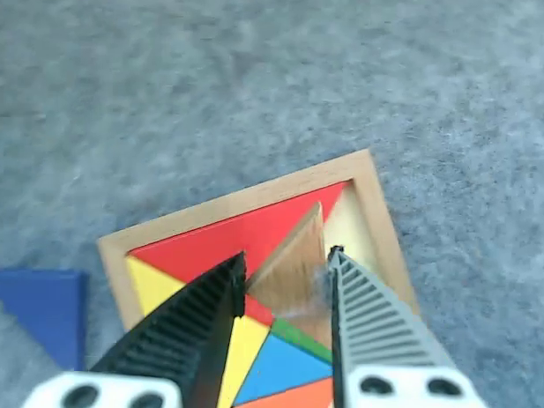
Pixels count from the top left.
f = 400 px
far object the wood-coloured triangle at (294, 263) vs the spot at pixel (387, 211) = the spot at pixel (387, 211)
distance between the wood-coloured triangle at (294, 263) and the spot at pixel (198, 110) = 89 millimeters
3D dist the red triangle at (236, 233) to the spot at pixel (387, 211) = 63 millimeters
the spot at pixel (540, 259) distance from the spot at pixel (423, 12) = 116 millimeters
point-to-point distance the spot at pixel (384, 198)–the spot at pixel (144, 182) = 106 millimeters
